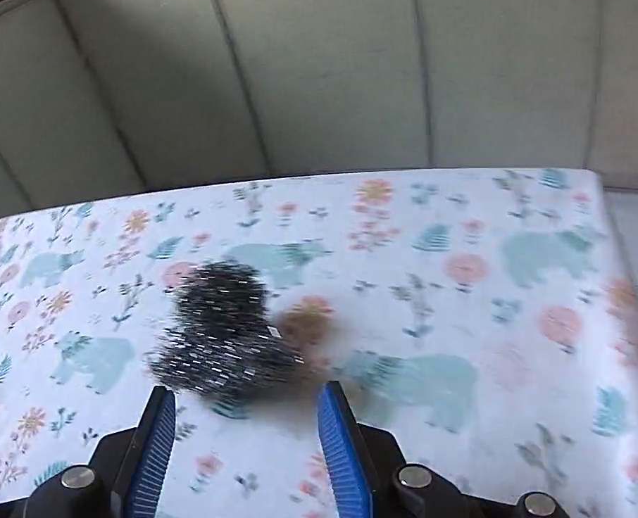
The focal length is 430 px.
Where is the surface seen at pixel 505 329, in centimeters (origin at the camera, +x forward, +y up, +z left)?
(19.8, -3.3, -9.3)

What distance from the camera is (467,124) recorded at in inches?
35.30

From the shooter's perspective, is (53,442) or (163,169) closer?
(53,442)

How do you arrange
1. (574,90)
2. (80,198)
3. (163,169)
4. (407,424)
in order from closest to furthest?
1. (407,424)
2. (574,90)
3. (80,198)
4. (163,169)

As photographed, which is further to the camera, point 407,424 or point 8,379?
point 8,379

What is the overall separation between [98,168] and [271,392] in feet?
3.157

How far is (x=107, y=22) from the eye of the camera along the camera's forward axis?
2.633ft

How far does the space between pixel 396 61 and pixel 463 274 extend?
734mm

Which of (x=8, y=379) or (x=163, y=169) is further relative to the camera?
(x=163, y=169)

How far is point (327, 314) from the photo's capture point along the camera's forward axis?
22.3 cm

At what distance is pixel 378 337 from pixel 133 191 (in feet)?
3.486

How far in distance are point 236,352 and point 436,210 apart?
14.9cm

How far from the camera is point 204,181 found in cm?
112.6

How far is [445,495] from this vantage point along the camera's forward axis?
0.236 ft

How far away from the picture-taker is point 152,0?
76.8cm

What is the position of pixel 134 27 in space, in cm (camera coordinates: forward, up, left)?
(81.6, 53.3, 39.2)

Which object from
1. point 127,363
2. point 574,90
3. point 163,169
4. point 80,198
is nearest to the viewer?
point 127,363

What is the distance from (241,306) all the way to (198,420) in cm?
5.9

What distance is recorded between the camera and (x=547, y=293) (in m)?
0.205

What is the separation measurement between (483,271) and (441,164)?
820mm

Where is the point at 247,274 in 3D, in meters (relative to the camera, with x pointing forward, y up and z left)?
(0.204, -0.007, 0.034)

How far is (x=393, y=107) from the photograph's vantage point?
903 mm

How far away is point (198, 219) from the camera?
29.2 cm
